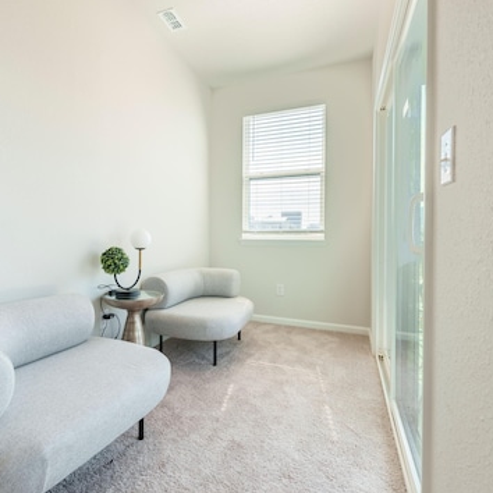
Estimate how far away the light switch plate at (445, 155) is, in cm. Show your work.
Edges: (447, 129), (446, 184)
Physical size ≈ 14.4 cm
Apparent size = √((447 - 446)² + (184 - 129)²) = 55 px
Focal length ≈ 320 px
Depth = focal length · physical size / apparent size = 320 · 14.4 / 55 = 83.8 cm
